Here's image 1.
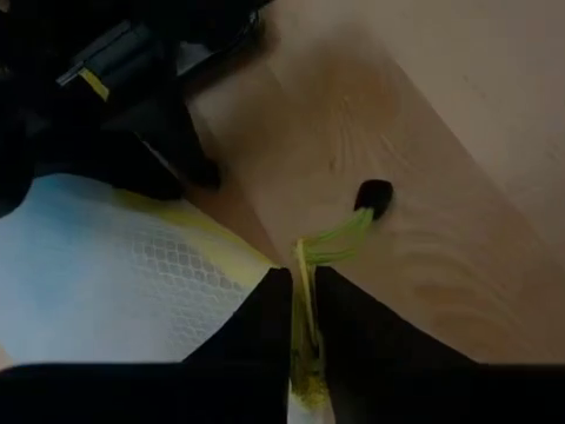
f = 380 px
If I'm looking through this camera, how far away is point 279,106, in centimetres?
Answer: 17.6 centimeters
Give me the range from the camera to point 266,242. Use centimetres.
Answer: 17.6 centimeters
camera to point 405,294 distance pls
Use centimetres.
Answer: 14.6 centimeters
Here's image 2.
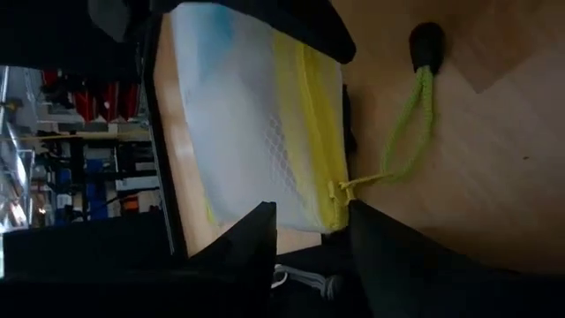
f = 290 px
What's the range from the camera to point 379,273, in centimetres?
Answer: 7.7 centimeters
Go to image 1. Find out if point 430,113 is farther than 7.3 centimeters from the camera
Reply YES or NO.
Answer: YES
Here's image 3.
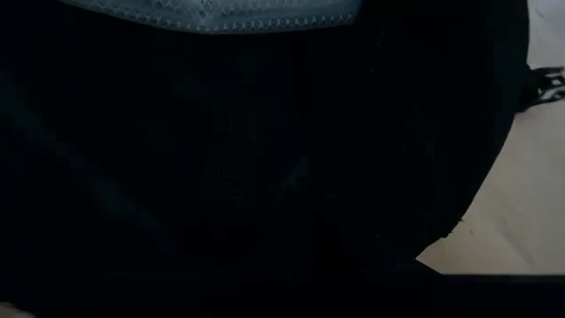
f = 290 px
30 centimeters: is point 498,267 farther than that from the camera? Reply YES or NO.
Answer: NO
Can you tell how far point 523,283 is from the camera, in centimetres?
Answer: 3.4 centimeters
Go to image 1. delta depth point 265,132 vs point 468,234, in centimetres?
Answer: 4.3 centimeters
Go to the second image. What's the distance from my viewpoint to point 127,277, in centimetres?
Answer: 3.5 centimeters
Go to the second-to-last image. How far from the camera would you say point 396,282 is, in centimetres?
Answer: 6.9 centimeters
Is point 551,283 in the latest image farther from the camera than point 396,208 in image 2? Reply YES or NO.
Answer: NO
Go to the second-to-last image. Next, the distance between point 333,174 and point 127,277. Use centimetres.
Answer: 10.2 centimeters
